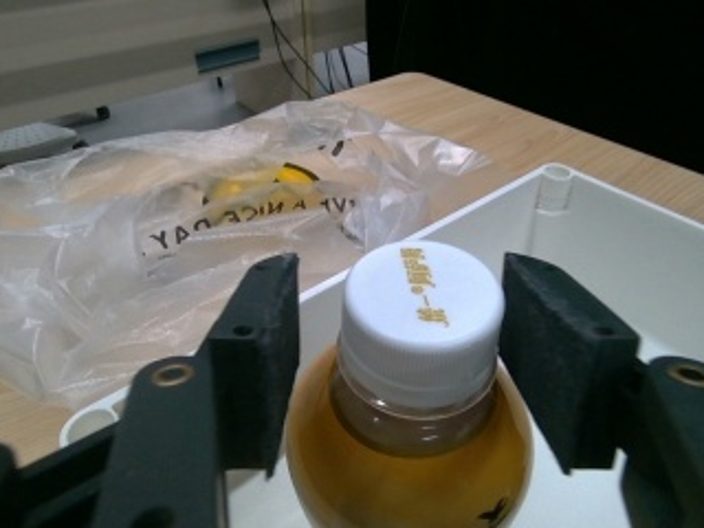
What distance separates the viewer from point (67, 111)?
1277 mm

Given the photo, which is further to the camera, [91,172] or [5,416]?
[91,172]

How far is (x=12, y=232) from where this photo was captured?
23.3 cm

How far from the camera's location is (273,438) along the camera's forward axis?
78mm

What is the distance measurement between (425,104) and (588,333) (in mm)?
552

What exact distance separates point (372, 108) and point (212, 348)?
53.9cm

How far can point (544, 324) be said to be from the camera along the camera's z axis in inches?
3.20

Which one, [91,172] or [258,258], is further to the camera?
[91,172]

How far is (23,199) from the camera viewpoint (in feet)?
0.908

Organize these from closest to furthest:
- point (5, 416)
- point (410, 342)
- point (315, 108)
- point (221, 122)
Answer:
point (410, 342) → point (5, 416) → point (315, 108) → point (221, 122)

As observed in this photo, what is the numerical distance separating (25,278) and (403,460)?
8.65 inches

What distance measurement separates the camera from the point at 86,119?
1.957 meters

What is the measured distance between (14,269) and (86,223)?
0.042 meters

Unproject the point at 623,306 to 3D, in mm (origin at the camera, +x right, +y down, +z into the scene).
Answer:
(167, 26, 293)

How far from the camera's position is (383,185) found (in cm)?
35.4

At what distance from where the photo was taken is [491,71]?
56.22 inches

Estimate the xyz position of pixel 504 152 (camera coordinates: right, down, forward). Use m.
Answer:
(0.155, -0.113, 0.483)
